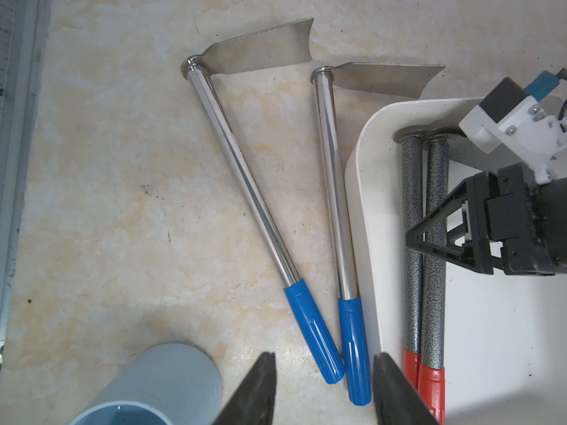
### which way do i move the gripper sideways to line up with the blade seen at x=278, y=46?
left

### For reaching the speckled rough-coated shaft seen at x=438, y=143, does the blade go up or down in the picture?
down

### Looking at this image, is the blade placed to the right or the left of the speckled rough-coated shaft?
left

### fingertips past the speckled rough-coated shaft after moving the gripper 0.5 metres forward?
Yep

